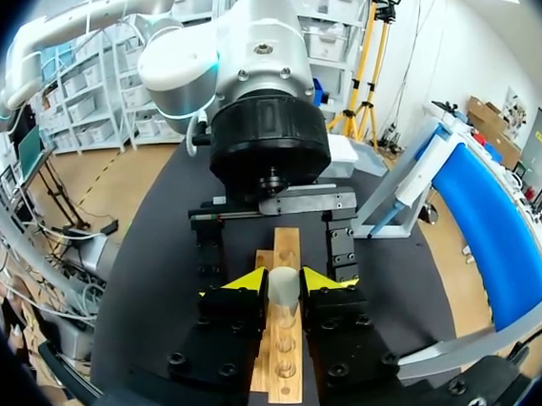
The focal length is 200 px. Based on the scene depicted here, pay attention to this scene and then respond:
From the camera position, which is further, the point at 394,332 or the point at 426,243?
the point at 426,243

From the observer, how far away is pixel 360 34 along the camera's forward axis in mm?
1060

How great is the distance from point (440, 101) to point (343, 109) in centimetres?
169.2

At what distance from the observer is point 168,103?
0.686ft

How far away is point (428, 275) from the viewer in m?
0.30

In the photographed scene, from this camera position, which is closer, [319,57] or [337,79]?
[319,57]

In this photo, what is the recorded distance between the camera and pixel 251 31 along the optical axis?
0.14 meters

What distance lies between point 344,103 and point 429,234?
1.50 metres

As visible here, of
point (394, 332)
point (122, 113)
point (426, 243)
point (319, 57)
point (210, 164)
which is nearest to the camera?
point (210, 164)

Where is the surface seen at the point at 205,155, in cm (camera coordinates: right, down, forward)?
(-19.9, -14.1, 57.1)

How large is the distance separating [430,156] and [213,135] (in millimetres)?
230

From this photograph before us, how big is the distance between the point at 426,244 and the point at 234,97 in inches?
18.88

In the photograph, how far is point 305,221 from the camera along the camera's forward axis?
411 mm

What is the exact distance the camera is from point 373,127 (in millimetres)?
1765

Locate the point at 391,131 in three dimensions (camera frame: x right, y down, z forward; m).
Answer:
(1.534, -0.912, 2.115)

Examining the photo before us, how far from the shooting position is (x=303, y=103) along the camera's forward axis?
0.293ft

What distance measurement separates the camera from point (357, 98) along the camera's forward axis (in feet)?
6.20

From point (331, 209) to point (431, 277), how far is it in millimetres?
363

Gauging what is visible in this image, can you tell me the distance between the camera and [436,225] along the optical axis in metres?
1.35

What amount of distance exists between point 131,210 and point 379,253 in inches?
67.62

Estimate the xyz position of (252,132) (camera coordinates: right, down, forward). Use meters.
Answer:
(-0.008, -0.031, 0.084)

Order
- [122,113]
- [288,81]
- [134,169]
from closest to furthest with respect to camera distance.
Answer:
[288,81] → [134,169] → [122,113]

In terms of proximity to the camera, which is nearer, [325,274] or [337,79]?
[325,274]
